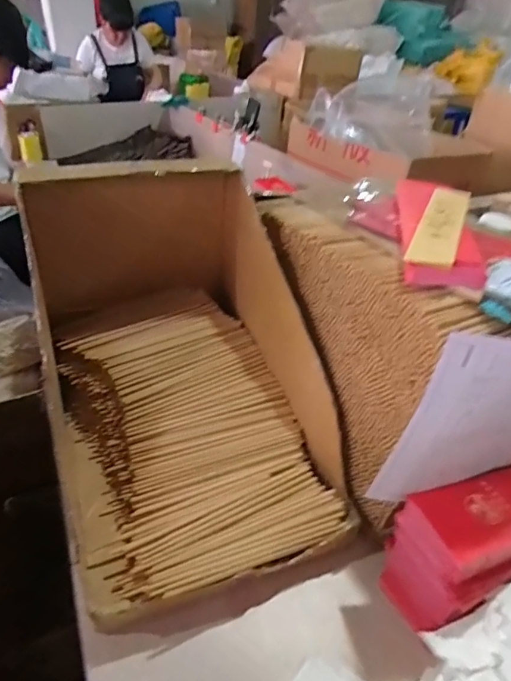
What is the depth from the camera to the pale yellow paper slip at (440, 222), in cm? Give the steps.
Edges: (447, 187), (427, 266)
True size across the line of sight ≈ 10.2 cm
Size in the image = √((447 − 427)² + (266 − 187)²) = 81 px
Focal length ≈ 470 px
Depth = focal length × true size ÷ size in the image = 470 × 10.2 ÷ 81 = 59.2 cm
